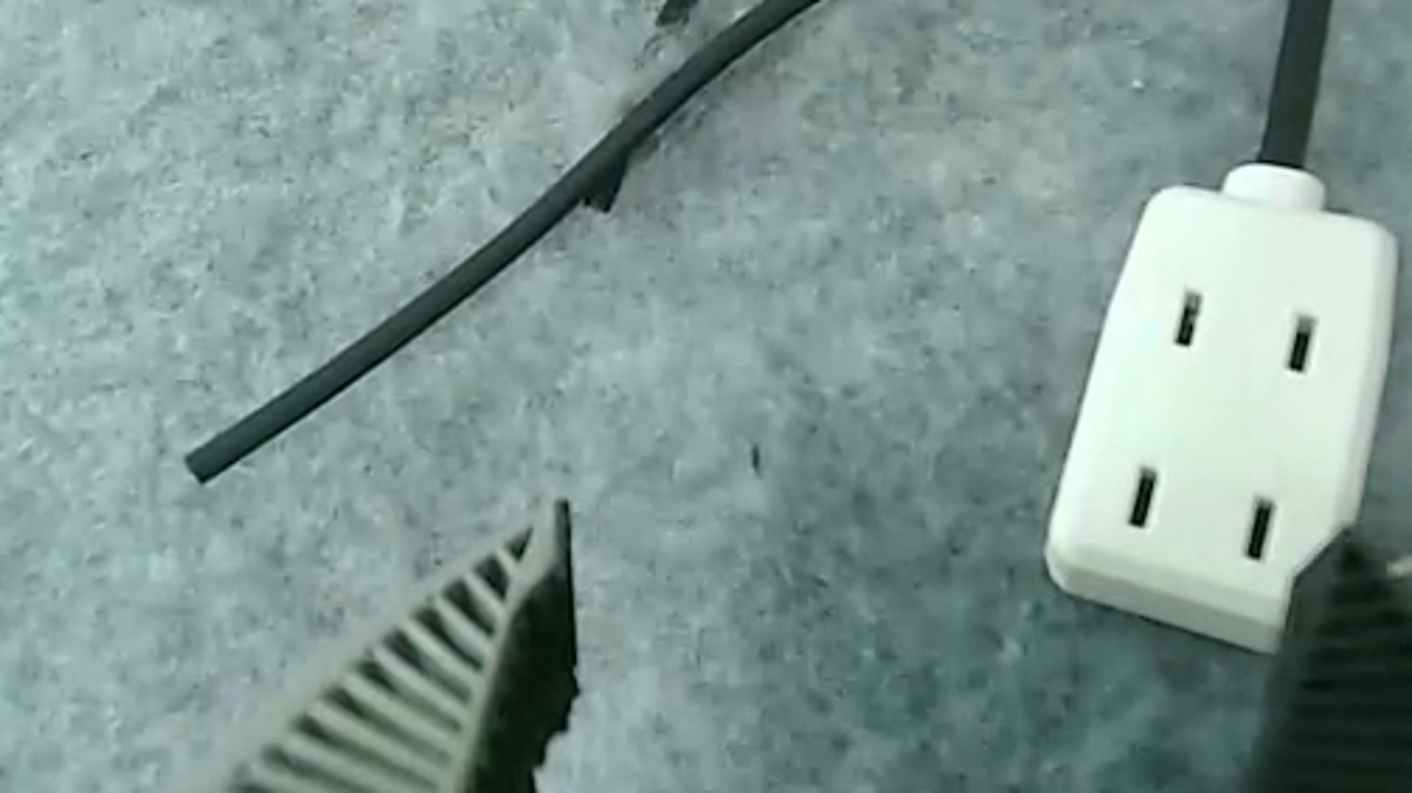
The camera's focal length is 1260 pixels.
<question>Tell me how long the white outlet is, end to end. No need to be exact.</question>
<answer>6cm</answer>
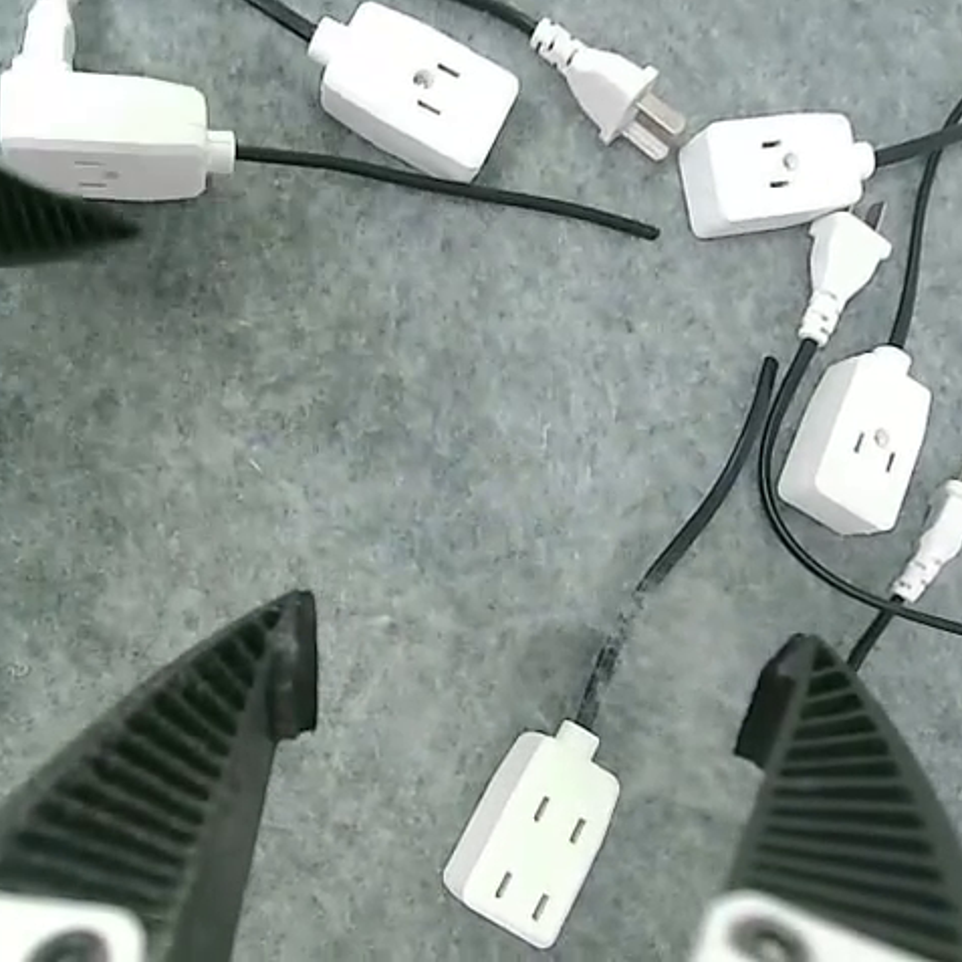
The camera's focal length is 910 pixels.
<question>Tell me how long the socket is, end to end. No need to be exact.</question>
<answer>6cm</answer>
